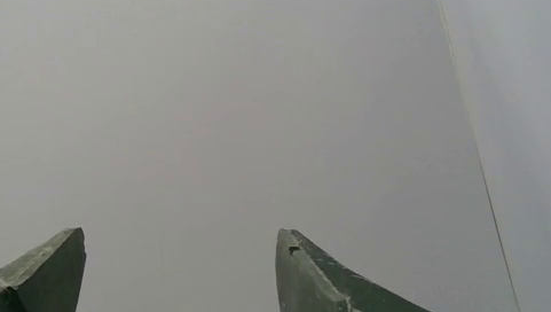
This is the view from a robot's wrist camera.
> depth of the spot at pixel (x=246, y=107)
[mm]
641 mm
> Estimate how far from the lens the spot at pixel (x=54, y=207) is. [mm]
647 mm
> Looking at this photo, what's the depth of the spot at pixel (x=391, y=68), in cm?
64.3 cm
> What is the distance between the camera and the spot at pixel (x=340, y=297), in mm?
91 mm
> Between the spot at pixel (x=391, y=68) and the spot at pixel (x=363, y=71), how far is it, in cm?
3.3 cm
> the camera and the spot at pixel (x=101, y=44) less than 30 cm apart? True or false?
false
